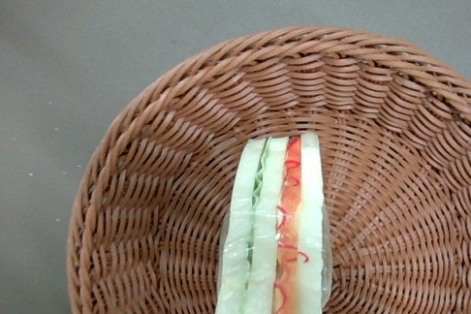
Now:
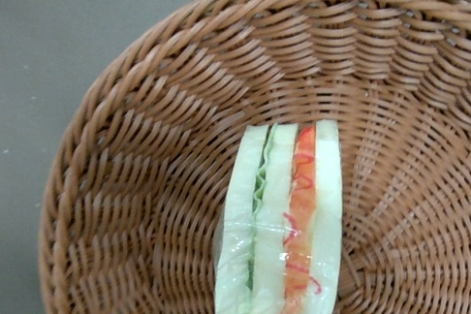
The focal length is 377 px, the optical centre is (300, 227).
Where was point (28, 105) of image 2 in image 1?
[52, 134]
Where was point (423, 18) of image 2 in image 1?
[376, 65]
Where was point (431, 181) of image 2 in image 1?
[392, 191]
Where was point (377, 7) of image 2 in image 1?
[340, 57]
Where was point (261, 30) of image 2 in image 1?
[250, 74]
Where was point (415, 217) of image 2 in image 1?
[379, 221]
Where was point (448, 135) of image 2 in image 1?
[404, 153]
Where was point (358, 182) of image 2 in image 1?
[331, 193]
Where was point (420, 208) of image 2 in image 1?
[383, 213]
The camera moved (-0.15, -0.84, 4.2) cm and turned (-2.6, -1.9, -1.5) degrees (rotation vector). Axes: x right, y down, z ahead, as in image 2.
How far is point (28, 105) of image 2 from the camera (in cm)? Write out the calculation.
In image 1: (52, 134)
Lens distortion: small
With the camera's turn undone = (52, 134) rotated by (2.6, 1.9, 1.5) degrees = (69, 112)
Parallax in x = 69 - 28 = 41 px
Pixels from centre = 69 - 300 = -231 px
Depth = (focal length * move right - pixels from centre * move ahead) / parallax = (377 * (-0.15) - (-231) * 4.2) / 41 = (-56.55 - (-970.2)) / 41 = 913.65 / 41 = 22.3 cm
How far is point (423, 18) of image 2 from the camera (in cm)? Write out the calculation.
In image 1: (376, 65)
Lens distortion: small
With the camera's turn undone = (376, 65) rotated by (2.6, 1.9, 1.5) degrees = (395, 45)
Parallax in x = 395 - 423 = -28 px
Pixels from centre = 395 - 300 = 95 px
Depth = (focal length * move right - pixels from centre * move ahead) / parallax = (377 * (-0.15) - 95 * 4.2) / (-28) = (-56.55 - 399) / (-28) = -455.55 / (-28) = 16.3 cm
